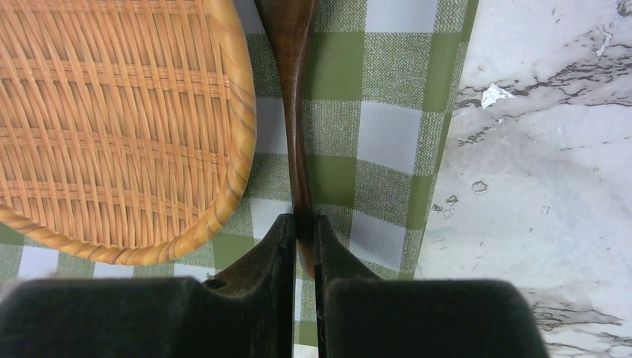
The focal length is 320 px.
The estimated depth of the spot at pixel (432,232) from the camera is 148 mm.
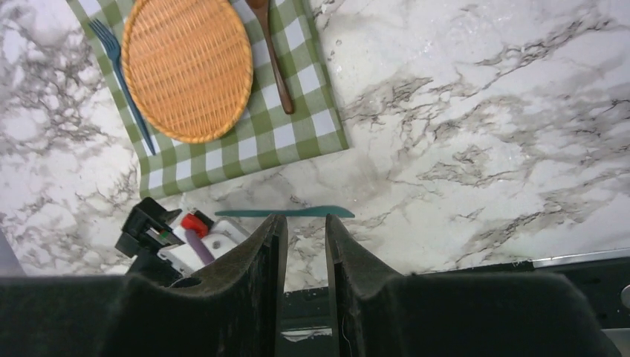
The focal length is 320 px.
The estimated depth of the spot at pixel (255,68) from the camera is 364 mm.
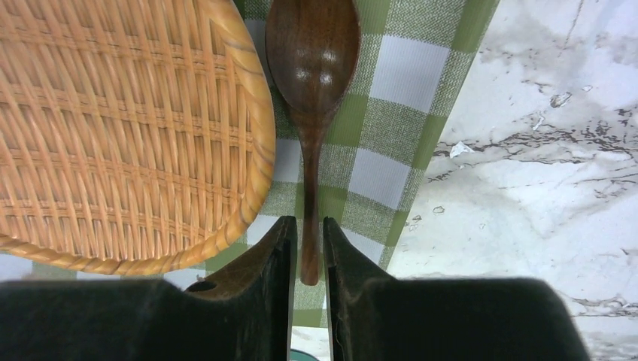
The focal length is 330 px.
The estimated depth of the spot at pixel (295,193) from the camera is 164 mm.
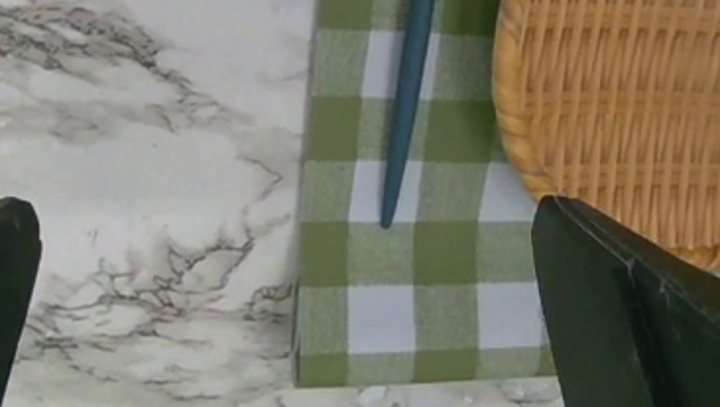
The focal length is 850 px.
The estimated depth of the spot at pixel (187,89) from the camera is 284 mm.
